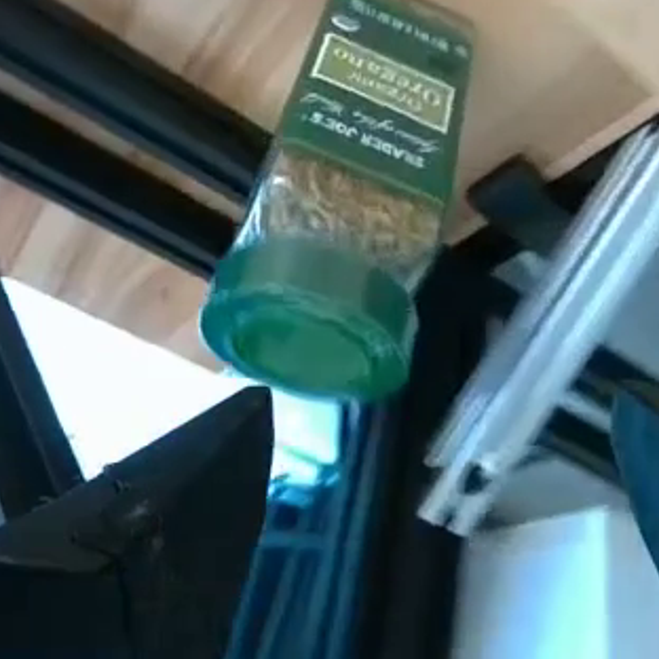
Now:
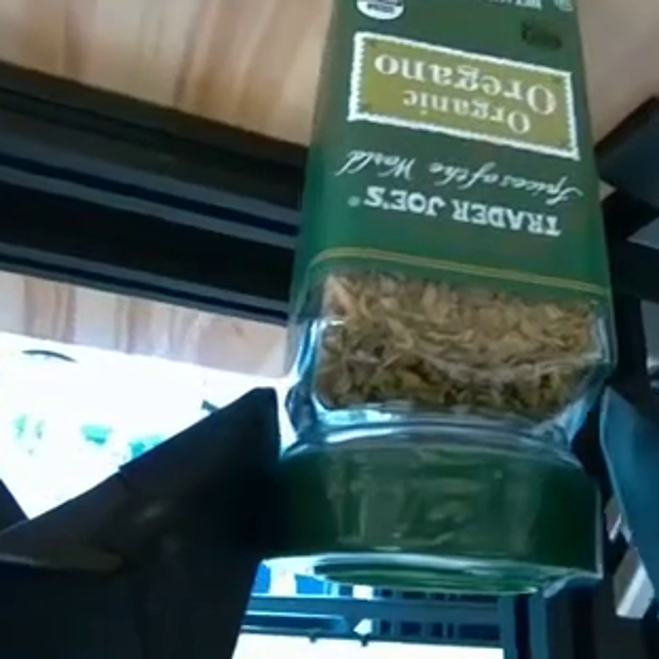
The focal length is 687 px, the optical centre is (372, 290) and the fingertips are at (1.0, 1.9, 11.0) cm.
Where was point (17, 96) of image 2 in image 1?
[74, 32]
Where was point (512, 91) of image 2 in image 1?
[414, 88]
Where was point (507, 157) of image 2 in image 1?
[402, 120]
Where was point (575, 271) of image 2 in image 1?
[426, 186]
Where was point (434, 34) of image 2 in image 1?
[375, 46]
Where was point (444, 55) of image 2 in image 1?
[378, 59]
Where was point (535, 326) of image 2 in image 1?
[396, 210]
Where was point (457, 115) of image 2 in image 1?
[377, 91]
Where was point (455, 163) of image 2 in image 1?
[369, 115]
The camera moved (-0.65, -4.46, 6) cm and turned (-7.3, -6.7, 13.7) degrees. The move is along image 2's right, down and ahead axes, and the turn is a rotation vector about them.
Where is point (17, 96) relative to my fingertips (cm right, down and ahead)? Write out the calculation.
In image 1: (74, 32)
Lens distortion: small
Corrected for the turn = (74, 32) rotated by (7.3, 6.7, -13.7) degrees = (90, 14)
Shift in y = 14 − 96 = -82 px
Pixels from centre = 14 − 290 = -276 px
Depth = (focal length × move down − pixels from centre × move ahead) ÷ shift = (687 × (-4.46) − (-276) × 6) ÷ (-82) = (-3064.02 − (-1656)) ÷ (-82) = -1408.02 ÷ (-82) = 17.2 cm
Right of the camera = (x − centre x) × depth ÷ focal length = (17 − 372) × 17.2 ÷ 687 = -8.9 cm
Down from the camera = (y − centre y) × depth ÷ focal length = (96 − 290) × 17.2 ÷ 687 = -4.9 cm
From the fingertips = (right, down, depth) − fingertips = (-8.9, -4.9, 17.2) − (1.0, 1.9, 11.0) = (-9.9, -6.8, 6.2) cm
Between the fingers? no
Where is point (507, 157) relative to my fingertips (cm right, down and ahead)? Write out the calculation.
In image 1: (402, 120)
Lens distortion: small
Corrected for the turn = (402, 120) rotated by (7.3, 6.7, -13.7) degrees = (431, 10)
Shift in y = 10 − 157 = -147 px
Pixels from centre = 10 − 290 = -280 px
Depth = (focal length × move down − pixels from centre × move ahead) ÷ shift = (687 × (-4.46) − (-280) × 6) ÷ (-147) = (-3064.02 − (-1680)) ÷ (-147) = -1384.02 ÷ (-147) = 9.4 cm
Right of the camera = (x − centre x) × depth ÷ focal length = (507 − 372) × 9.4 ÷ 687 = 1.8 cm
Down from the camera = (y − centre y) × depth ÷ focal length = (157 − 290) × 9.4 ÷ 687 = -1.8 cm
From the fingertips = (right, down, depth) − fingertips = (1.8, -1.8, 9.4) − (1.0, 1.9, 11.0) = (0.8, -3.7, -1.6) cm
Between the fingers? no
